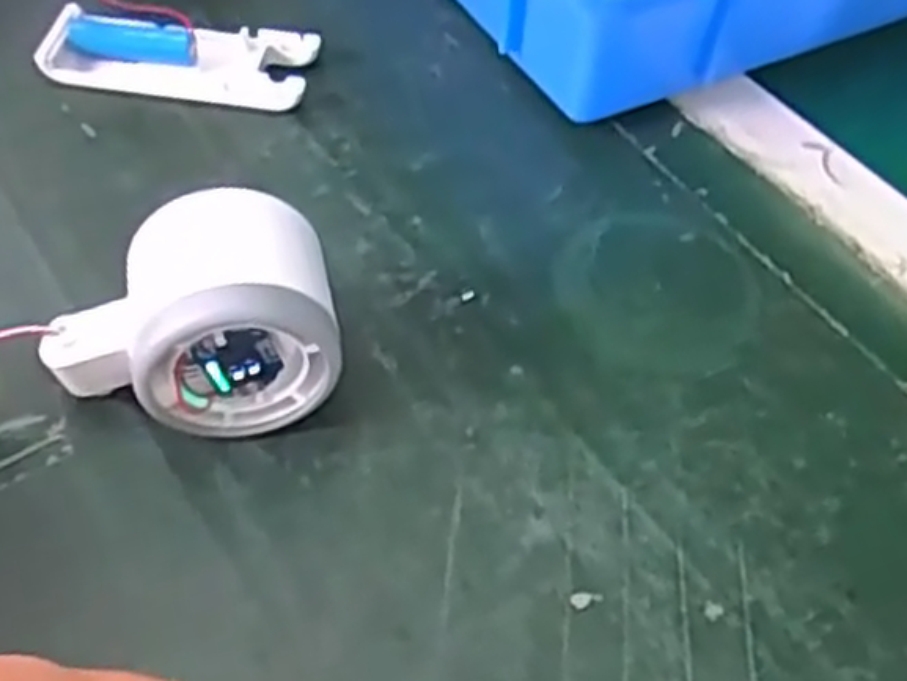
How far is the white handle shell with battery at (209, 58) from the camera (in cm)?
45.8
